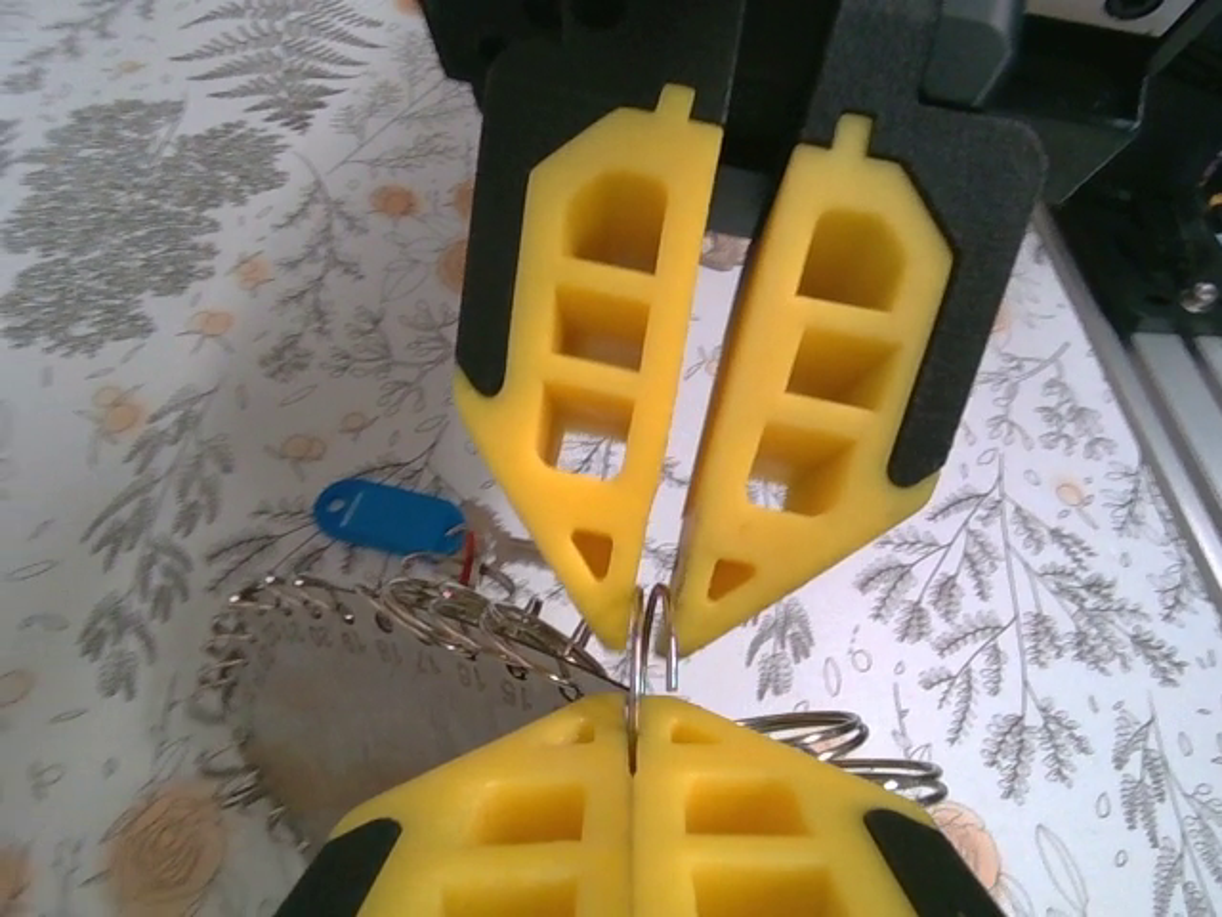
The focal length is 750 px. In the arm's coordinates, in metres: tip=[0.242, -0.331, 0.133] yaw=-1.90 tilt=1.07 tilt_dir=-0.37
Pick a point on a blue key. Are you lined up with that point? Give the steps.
Blue key: at (388, 516)
Spot straight below the gripper: (595, 860)
Error right in the image ~ -0.066 m
Error up in the image ~ 0.094 m
Image right, in the arm's axes = (cos(yaw), sin(yaw)) = (cos(-1.90), sin(-1.90)) = (-0.323, -0.946)
Image up, in the arm's axes = (-sin(yaw), cos(yaw)) = (0.946, -0.323)
Move = error right * image right + error up * image up = -0.066 * (-0.323, -0.946) + 0.094 * (0.946, -0.323) = (0.110, 0.032) m
Goal = tip + move = (0.242, -0.331) + (0.110, 0.032) = (0.352, -0.299) m
Distance to move = sqrt(0.110**2 + 0.032**2) = 0.115 m
Lined up (within 0.02 m)? 0.115 >= 0.02, so no
